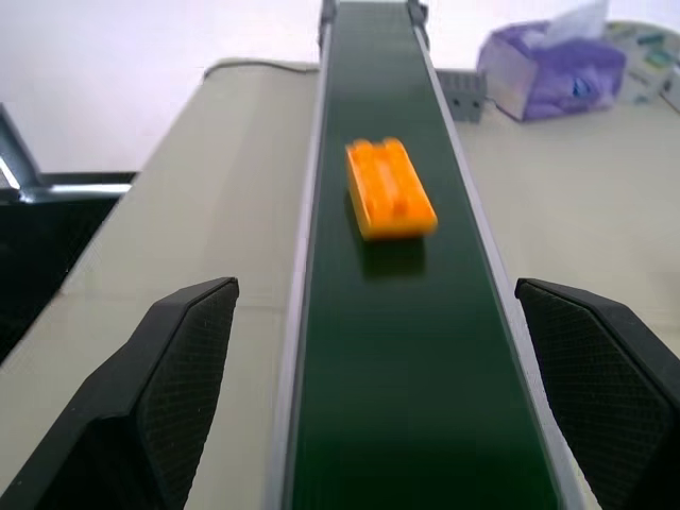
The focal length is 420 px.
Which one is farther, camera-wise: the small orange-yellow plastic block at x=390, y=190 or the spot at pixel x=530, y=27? The spot at pixel x=530, y=27.
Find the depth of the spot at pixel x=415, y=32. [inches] Approximately 16.1 in.
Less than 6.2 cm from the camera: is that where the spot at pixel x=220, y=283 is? No.
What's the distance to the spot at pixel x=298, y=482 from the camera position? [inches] Approximately 4.5 in.
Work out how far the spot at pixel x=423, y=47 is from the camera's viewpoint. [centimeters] Approximately 37.9 cm.
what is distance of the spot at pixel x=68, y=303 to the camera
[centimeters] Approximately 26.5 cm.
